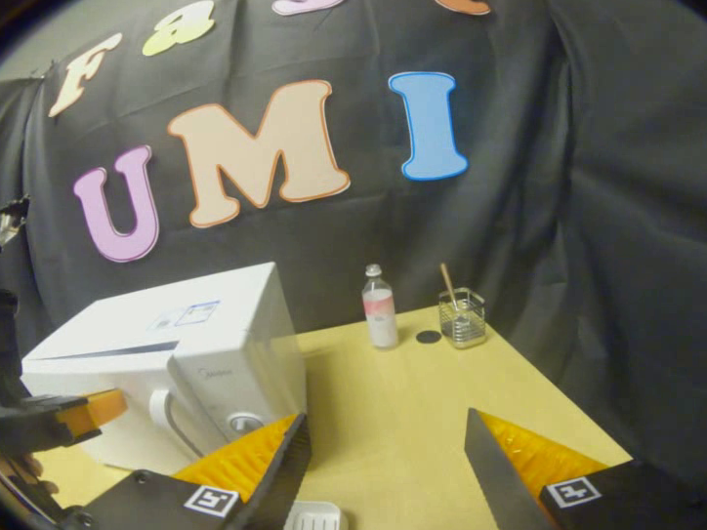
**How far back from the lens is the stick at [448, 281]? A rough figure will do.**
approx. 642mm

**What's the camera's distance to the spot at [236, 384]? A rough figure will do.**
approx. 274mm

**distance from camera to the spot at [324, 256]? A rough figure will do.**
approx. 709mm

